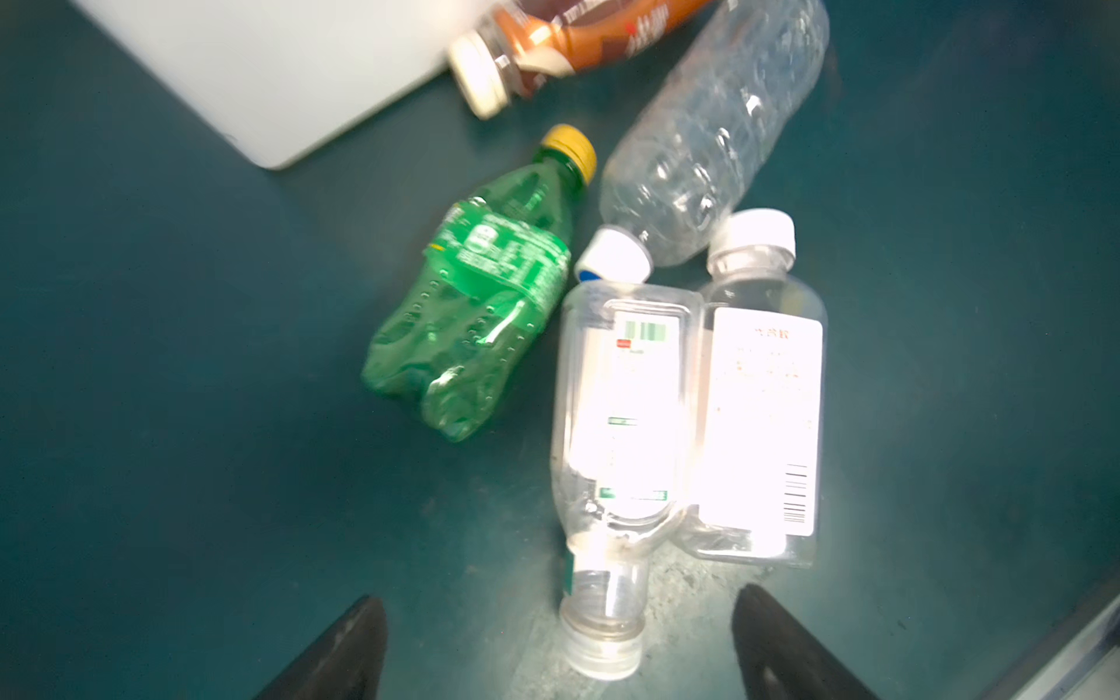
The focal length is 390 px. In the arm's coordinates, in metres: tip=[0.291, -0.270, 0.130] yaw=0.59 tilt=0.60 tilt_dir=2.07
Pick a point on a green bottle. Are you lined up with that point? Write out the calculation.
Green bottle: pixel (449, 346)
Where the gripper would land if lowered straight down: (535, 510)
Error right in the image ≈ -0.039 m
Error up in the image ≈ 0.073 m
Image right, in the arm's axes = (cos(yaw), sin(yaw)) = (cos(0.59), sin(0.59)) = (0.831, 0.556)
Image up, in the arm's axes = (-sin(yaw), cos(yaw)) = (-0.556, 0.831)
Move = error right * image right + error up * image up = -0.039 * (0.831, 0.556) + 0.073 * (-0.556, 0.831) = (-0.073, 0.039) m
Goal = tip + move = (0.291, -0.270) + (-0.073, 0.039) = (0.218, -0.231) m
Distance to move = sqrt((-0.073)^2 + 0.039^2) = 0.083 m
Lined up (within 0.02 m)? 0.083 >= 0.02, so no
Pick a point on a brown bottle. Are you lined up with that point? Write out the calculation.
Brown bottle: pixel (534, 39)
Where the gripper would land if lowered straight down: (535, 510)
Error right in the image ≈ -0.002 m
Error up in the image ≈ 0.216 m
Image right, in the arm's axes = (cos(yaw), sin(yaw)) = (cos(0.59), sin(0.59)) = (0.831, 0.556)
Image up, in the arm's axes = (-sin(yaw), cos(yaw)) = (-0.556, 0.831)
Move = error right * image right + error up * image up = -0.002 * (0.831, 0.556) + 0.216 * (-0.556, 0.831) = (-0.122, 0.178) m
Goal = tip + move = (0.291, -0.270) + (-0.122, 0.178) = (0.169, -0.092) m
Distance to move = sqrt((-0.122)^2 + 0.178^2) = 0.216 m
Lined up (within 0.02 m)? 0.216 >= 0.02, so no
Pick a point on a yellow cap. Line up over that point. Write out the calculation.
Yellow cap: pixel (566, 139)
Where the gripper would land if lowered straight down: (535, 510)
Error right in the image ≈ 0.014 m
Error up in the image ≈ 0.177 m
Image right, in the arm's axes = (cos(yaw), sin(yaw)) = (cos(0.59), sin(0.59)) = (0.831, 0.556)
Image up, in the arm's axes = (-sin(yaw), cos(yaw)) = (-0.556, 0.831)
Move = error right * image right + error up * image up = 0.014 * (0.831, 0.556) + 0.177 * (-0.556, 0.831) = (-0.087, 0.155) m
Goal = tip + move = (0.291, -0.270) + (-0.087, 0.155) = (0.204, -0.115) m
Distance to move = sqrt((-0.087)^2 + 0.155^2) = 0.178 m
Lined up before the move (within 0.02 m)? 0.178 >= 0.02, so no
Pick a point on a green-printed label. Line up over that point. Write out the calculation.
Green-printed label: pixel (487, 244)
Where the gripper would land if lowered straight down: (535, 510)
Error right in the image ≈ -0.024 m
Error up in the image ≈ 0.120 m
Image right, in the arm's axes = (cos(yaw), sin(yaw)) = (cos(0.59), sin(0.59)) = (0.831, 0.556)
Image up, in the arm's axes = (-sin(yaw), cos(yaw)) = (-0.556, 0.831)
Move = error right * image right + error up * image up = -0.024 * (0.831, 0.556) + 0.120 * (-0.556, 0.831) = (-0.087, 0.086) m
Goal = tip + move = (0.291, -0.270) + (-0.087, 0.086) = (0.204, -0.184) m
Distance to move = sqrt((-0.087)^2 + 0.086^2) = 0.122 m
Lined up before the move (within 0.02 m)? 0.122 >= 0.02, so no
